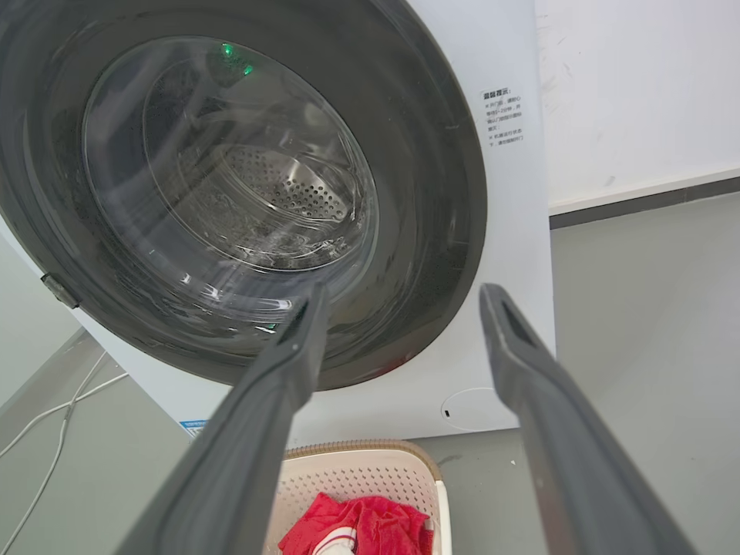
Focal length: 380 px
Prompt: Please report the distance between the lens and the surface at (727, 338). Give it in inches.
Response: 24.0

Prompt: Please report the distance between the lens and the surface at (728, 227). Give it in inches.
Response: 32.1

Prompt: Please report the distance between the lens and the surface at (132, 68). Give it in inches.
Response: 13.5

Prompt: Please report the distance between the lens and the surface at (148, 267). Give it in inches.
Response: 18.5

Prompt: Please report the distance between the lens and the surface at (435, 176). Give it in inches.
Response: 12.4

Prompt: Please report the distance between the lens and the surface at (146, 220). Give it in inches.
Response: 18.2

